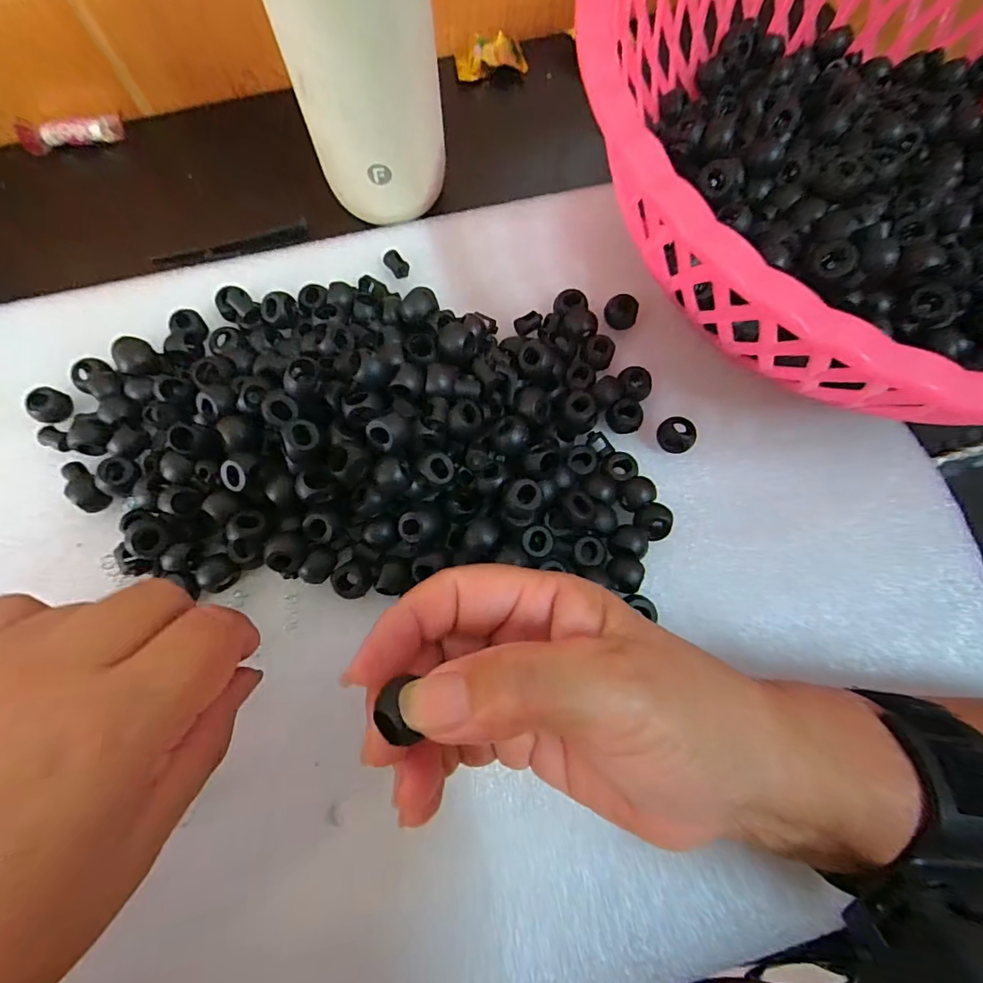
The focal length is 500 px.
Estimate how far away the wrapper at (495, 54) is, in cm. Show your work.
Endpoints: (454, 66), (524, 55)
Real span: about 4.6 cm
Span in the image = sqrt((524 - 454)^2 + (66 - 55)^2) = 71 px
Distance from the camera = focal length * real span / span in the image = 500 * 4.6 / 71 = 32.4 cm
